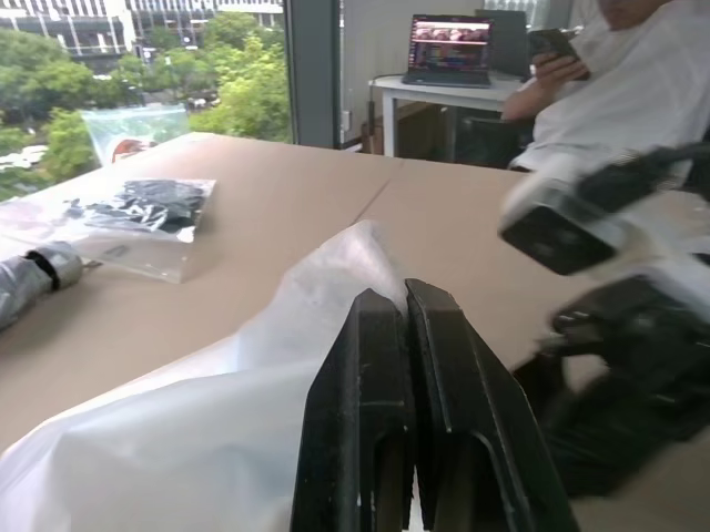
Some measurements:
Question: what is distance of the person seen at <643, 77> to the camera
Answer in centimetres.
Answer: Maybe 89.8cm.

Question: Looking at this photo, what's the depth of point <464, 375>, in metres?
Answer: The camera is 0.064m from point <464, 375>.

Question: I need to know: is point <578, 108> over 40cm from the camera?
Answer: Yes

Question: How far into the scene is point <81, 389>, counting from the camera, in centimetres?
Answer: Point <81, 389> sits about 25.8cm away.

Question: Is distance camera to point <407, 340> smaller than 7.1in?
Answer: Yes

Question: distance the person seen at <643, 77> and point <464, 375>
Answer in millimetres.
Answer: It comes to 1105mm.

